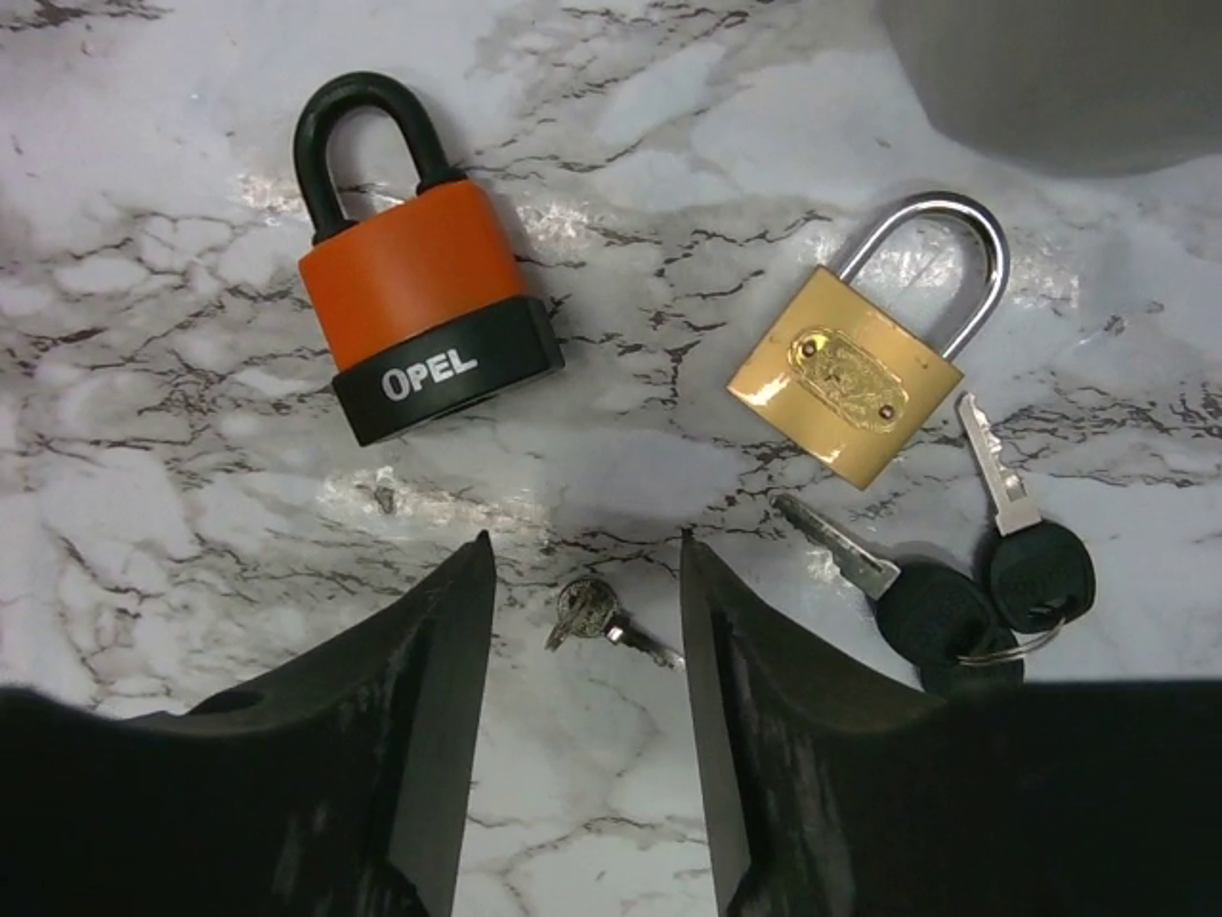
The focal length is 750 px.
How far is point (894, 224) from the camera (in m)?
0.149
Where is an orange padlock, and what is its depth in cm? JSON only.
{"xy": [434, 325], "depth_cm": 14.6}
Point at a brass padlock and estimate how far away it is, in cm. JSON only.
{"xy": [837, 373], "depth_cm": 15.0}
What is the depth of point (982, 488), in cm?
16.3
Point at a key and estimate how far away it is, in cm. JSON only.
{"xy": [1037, 577], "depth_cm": 15.9}
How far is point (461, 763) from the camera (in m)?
0.117
